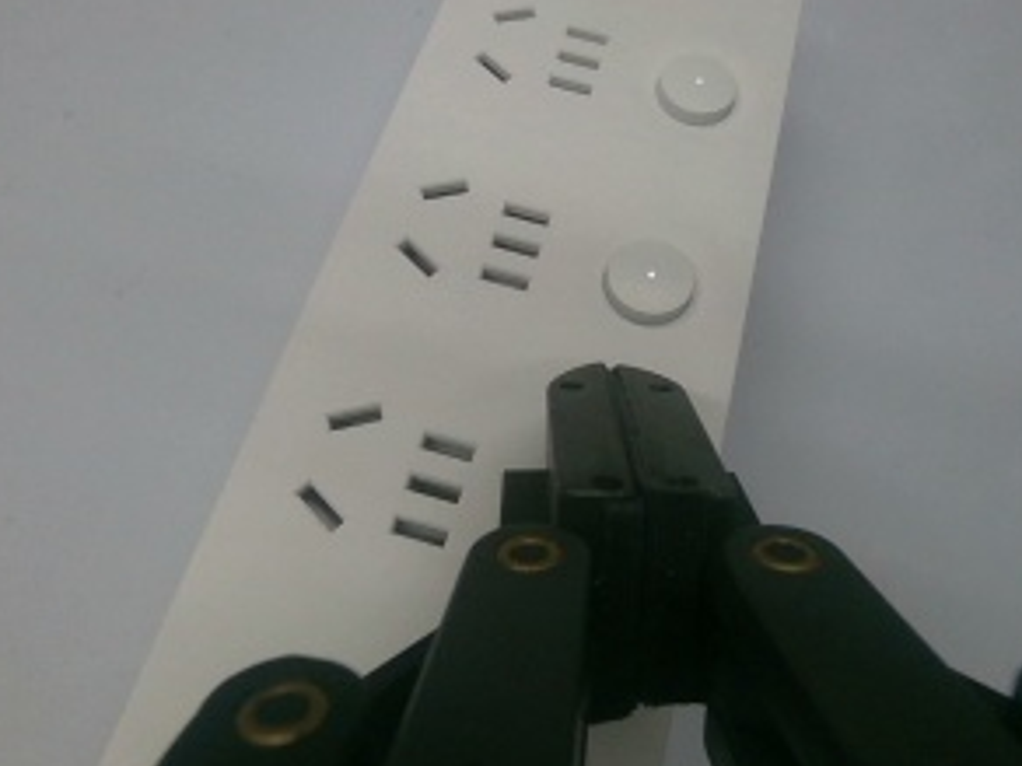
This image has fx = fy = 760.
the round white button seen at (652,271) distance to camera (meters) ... 0.120
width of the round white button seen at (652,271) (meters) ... 0.014
